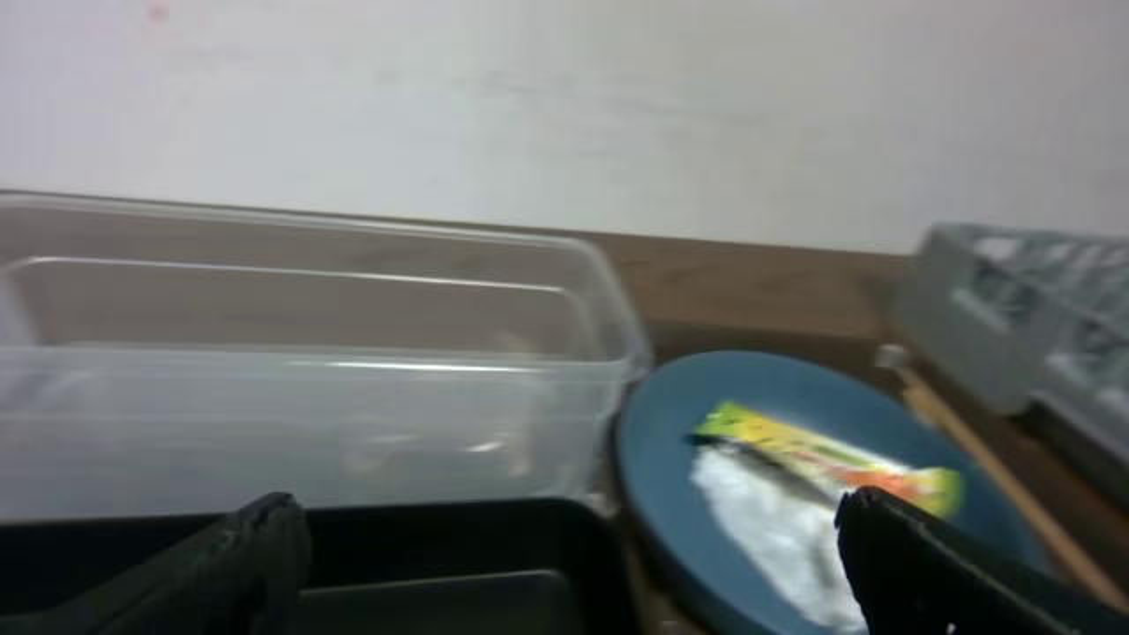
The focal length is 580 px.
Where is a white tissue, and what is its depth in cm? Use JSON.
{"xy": [778, 521], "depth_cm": 29.5}
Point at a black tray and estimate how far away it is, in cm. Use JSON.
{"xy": [480, 567], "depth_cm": 26.2}
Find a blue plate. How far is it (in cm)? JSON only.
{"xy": [801, 394], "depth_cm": 37.6}
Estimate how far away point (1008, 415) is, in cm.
44.3
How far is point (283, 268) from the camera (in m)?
0.328
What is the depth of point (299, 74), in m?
0.505
